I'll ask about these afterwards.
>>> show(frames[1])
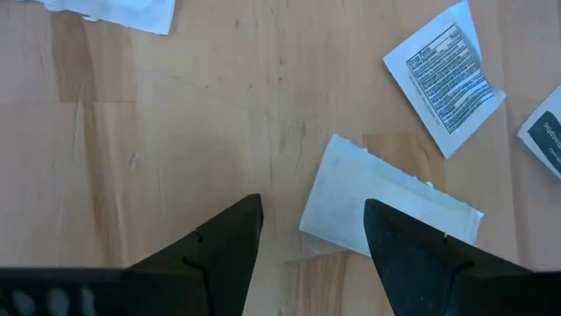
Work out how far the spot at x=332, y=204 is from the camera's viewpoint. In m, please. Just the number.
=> 0.115
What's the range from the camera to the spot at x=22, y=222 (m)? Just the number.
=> 0.085
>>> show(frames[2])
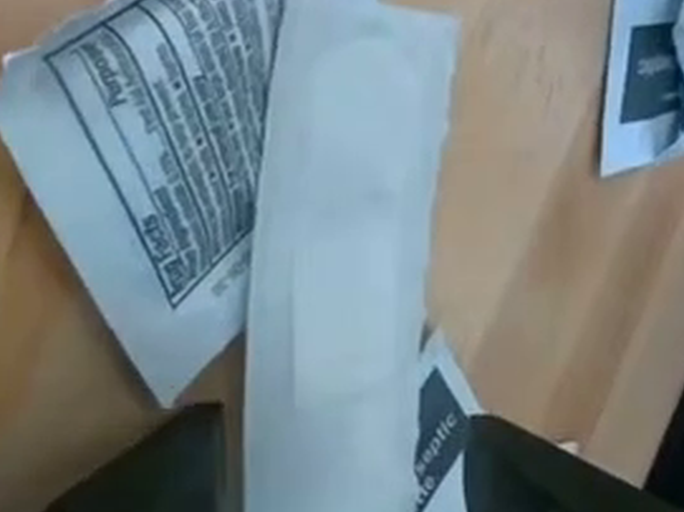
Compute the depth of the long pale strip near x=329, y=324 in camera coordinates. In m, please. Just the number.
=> 0.116
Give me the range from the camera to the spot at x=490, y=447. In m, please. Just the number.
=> 0.097
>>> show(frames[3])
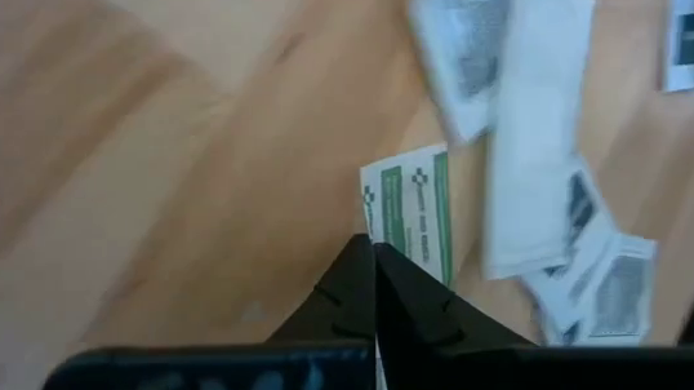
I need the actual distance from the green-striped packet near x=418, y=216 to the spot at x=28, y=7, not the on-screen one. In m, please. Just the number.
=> 0.096
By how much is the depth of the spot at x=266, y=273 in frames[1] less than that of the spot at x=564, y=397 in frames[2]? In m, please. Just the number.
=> 0.091
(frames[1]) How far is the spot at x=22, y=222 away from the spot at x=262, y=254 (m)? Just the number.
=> 0.076
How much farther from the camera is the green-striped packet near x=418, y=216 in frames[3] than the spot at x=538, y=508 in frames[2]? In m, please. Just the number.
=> 0.034
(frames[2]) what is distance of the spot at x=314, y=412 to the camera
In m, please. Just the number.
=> 0.117
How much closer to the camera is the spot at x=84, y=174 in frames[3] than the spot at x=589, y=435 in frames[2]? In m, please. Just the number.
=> 0.143
